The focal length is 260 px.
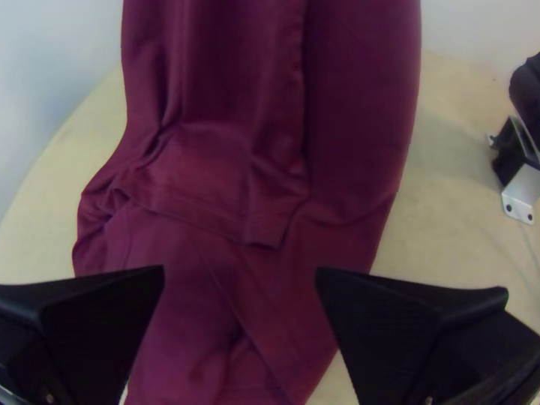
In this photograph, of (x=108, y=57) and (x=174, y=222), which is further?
(x=108, y=57)

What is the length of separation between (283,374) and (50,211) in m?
0.325

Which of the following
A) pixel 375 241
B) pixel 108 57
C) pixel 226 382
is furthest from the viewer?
pixel 108 57

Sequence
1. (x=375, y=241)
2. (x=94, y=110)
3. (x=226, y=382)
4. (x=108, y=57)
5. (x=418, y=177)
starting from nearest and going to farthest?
1. (x=226, y=382)
2. (x=375, y=241)
3. (x=418, y=177)
4. (x=94, y=110)
5. (x=108, y=57)

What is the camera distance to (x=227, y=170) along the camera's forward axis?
212mm

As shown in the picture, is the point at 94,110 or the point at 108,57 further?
the point at 108,57

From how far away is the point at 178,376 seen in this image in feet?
0.459

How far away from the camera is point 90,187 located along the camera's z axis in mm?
205

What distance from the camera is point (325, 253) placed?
181 mm

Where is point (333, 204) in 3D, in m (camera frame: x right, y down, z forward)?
(0.049, 0.001, 0.196)

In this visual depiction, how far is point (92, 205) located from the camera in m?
0.197

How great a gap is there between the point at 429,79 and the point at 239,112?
284mm

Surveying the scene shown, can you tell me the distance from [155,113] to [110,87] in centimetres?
27.8

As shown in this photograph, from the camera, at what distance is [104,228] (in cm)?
19.2

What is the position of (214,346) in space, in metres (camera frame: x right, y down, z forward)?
(-0.034, 0.095, 0.150)

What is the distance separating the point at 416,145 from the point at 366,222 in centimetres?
11.3

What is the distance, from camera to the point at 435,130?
23.7 centimetres

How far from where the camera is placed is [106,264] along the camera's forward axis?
6.94 inches

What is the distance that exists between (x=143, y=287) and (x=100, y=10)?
732 millimetres

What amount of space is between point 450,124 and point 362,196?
0.576 feet

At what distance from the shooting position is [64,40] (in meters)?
0.362

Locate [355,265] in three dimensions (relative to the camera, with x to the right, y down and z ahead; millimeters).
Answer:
(63, 45, 176)

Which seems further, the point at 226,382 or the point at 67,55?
the point at 67,55
